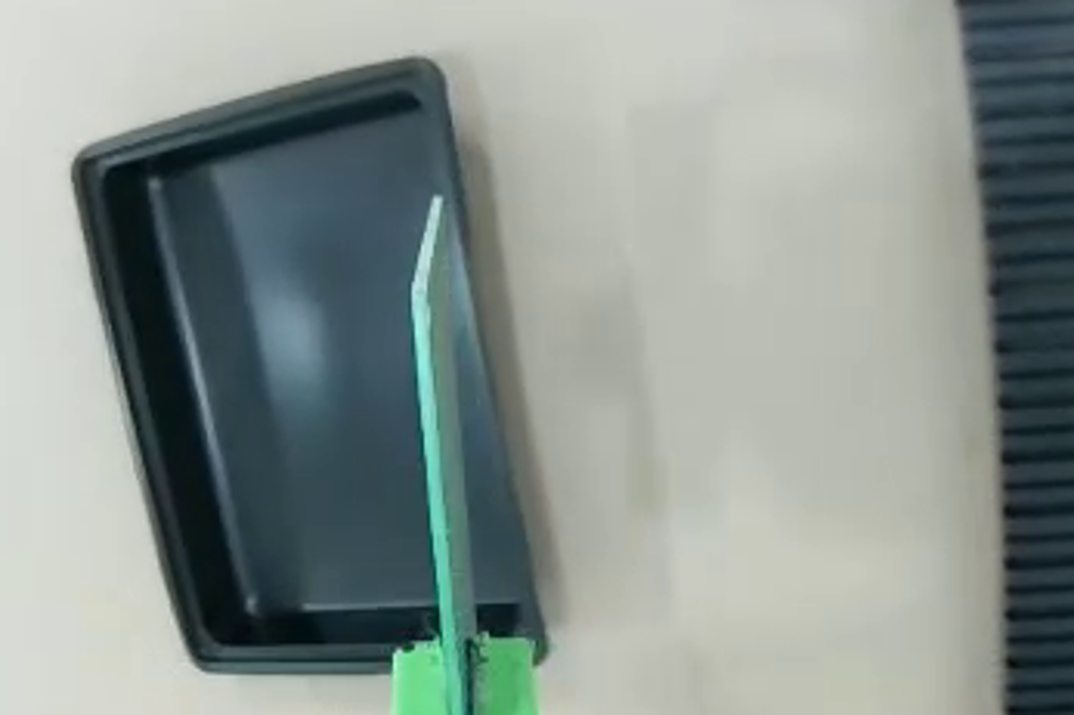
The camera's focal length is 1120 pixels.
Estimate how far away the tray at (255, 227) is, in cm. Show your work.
Physical size ≈ 18.8 cm
Opposite edges: (252, 98), (366, 665)
Size in the image = √((366 - 252)² + (665 - 98)²) = 578 px
Depth = focal length · physical size / size in the image = 1120 · 18.8 / 578 = 36.4 cm
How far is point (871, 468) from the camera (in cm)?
32.9
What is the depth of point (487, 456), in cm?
35.9
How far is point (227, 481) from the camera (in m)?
0.39
